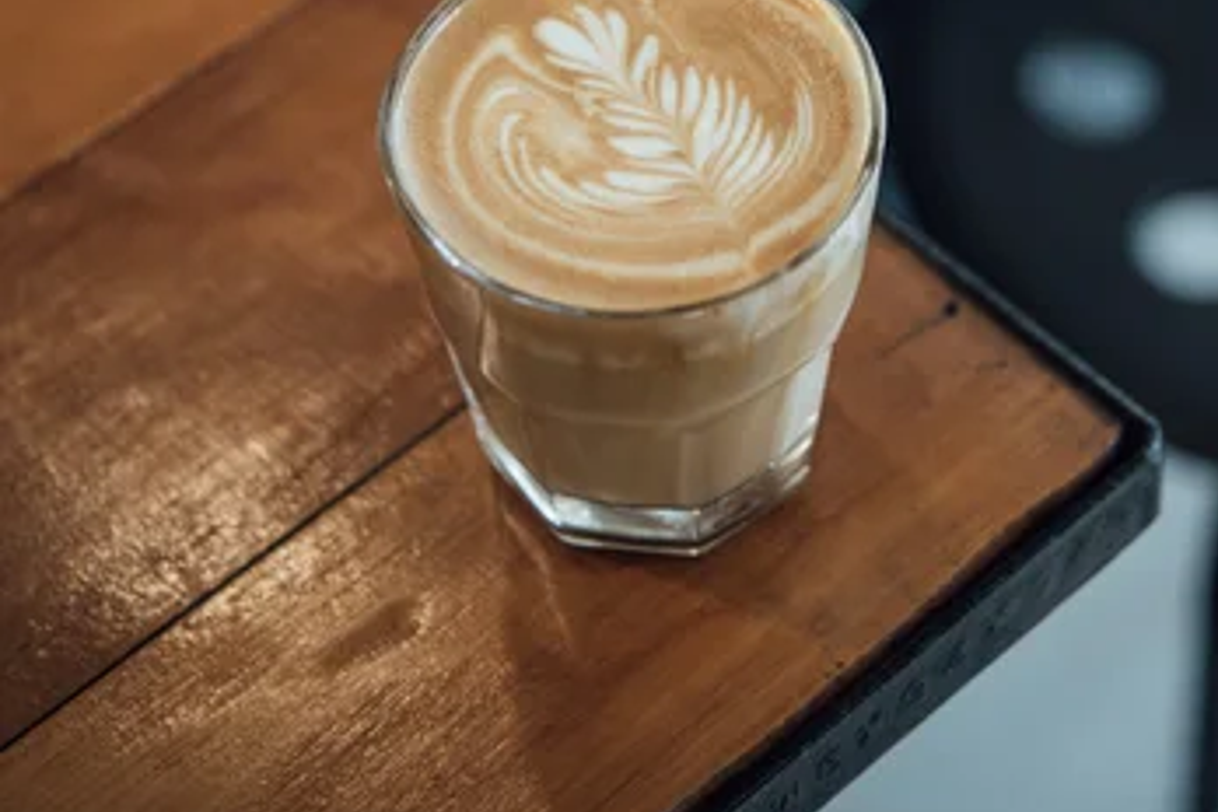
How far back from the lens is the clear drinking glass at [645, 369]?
674 millimetres.
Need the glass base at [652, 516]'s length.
53 millimetres.
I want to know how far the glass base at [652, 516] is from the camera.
711 millimetres.
